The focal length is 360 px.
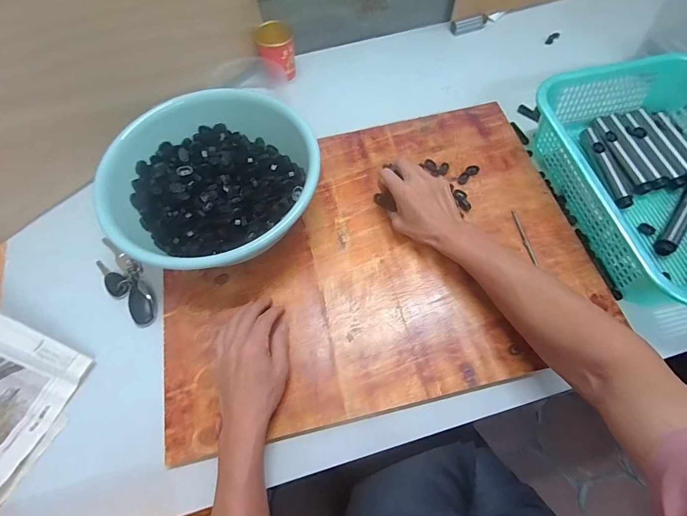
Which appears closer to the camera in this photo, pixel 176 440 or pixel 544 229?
pixel 176 440

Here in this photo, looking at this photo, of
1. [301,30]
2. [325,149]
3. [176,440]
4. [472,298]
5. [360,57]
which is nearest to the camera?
[176,440]

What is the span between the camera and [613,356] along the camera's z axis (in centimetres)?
33.1

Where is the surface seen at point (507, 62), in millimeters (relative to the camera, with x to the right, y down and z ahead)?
(357, -425, 777)

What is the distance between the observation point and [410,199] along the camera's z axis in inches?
19.06

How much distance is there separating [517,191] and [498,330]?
230mm

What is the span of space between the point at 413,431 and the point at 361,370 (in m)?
0.118

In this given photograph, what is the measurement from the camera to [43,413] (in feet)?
1.509

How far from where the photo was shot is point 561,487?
0.963 m

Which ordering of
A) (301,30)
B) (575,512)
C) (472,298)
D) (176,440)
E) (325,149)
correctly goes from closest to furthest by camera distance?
(176,440), (472,298), (325,149), (301,30), (575,512)

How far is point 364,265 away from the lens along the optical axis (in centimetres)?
52.6

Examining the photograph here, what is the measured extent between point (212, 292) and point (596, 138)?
0.660m

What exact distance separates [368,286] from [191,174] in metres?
0.328

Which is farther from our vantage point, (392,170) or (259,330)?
(392,170)

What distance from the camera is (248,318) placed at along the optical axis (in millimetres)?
461

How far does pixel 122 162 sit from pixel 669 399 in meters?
0.680

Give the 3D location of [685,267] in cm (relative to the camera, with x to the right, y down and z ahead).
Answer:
(47.8, 1.4, 49.5)

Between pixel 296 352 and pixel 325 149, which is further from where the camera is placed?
pixel 325 149

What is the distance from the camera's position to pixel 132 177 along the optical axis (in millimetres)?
539

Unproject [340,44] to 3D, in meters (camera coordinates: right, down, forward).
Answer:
(-0.007, -0.443, 0.747)

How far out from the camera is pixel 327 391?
1.492 ft

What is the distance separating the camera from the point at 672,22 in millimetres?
611

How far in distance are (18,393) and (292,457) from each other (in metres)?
0.363
